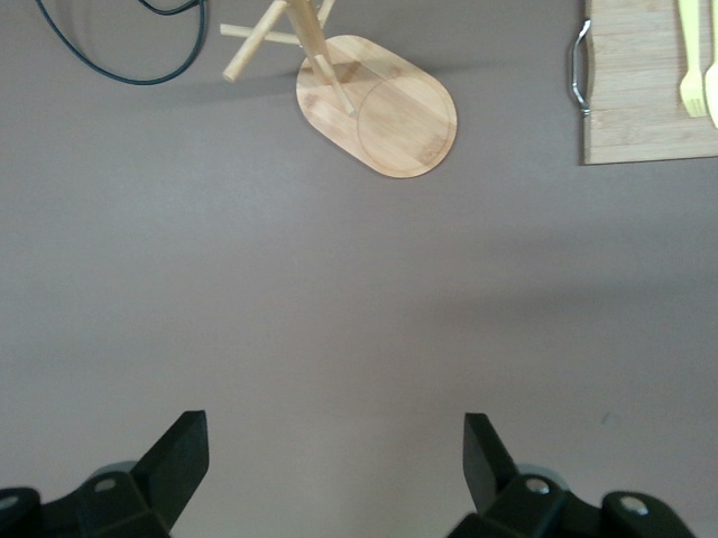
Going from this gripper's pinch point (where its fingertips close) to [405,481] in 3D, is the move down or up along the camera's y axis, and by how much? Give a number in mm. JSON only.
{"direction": "down", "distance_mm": 246}

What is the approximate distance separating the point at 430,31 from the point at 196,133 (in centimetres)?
33.4

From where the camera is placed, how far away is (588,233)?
22.99 inches

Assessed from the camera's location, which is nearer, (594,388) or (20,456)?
(594,388)

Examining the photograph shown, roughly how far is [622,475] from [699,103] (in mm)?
518

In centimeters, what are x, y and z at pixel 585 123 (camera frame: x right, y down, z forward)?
(28.9, -19.5, 56.0)

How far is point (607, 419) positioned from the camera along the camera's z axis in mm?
619

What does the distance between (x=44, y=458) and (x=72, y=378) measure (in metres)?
0.140

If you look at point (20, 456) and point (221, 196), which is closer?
point (221, 196)

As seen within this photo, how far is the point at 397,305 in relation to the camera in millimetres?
605

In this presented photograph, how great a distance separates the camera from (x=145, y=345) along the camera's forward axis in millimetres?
624

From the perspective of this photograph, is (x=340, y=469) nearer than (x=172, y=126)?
No

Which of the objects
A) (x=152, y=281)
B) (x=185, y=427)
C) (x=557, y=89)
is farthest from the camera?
(x=152, y=281)

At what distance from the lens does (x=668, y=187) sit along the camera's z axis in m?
0.572

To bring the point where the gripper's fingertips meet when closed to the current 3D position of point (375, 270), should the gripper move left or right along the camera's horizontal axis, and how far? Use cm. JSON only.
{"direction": "right", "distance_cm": 2.8}

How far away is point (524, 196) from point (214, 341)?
474mm

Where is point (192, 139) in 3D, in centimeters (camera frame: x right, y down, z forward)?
(-22.9, -18.1, 58.2)

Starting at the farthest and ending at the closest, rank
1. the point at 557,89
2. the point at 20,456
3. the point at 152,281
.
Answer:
the point at 20,456
the point at 152,281
the point at 557,89

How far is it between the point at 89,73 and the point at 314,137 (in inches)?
12.30

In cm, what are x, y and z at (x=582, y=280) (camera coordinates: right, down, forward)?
(30.2, 0.9, 59.3)

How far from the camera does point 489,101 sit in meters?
0.564

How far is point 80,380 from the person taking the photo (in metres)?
0.634

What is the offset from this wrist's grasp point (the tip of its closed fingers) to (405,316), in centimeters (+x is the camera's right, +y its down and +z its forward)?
(7.0, -0.3, 44.3)

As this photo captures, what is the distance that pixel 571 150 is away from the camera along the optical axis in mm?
569

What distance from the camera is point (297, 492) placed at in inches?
25.57

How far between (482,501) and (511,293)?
50.2 centimetres

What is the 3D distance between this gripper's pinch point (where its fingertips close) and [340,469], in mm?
530
